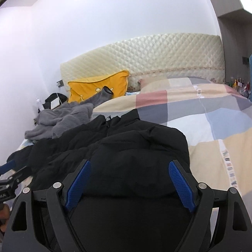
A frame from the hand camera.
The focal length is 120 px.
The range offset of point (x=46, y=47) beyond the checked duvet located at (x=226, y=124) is 69.6 cm.
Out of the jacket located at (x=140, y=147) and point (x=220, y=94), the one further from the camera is point (x=220, y=94).
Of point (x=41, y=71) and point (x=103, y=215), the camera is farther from point (x=41, y=71).
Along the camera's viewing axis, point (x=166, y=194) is 20.0 cm out.
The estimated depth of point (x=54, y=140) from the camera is 45.6 cm.
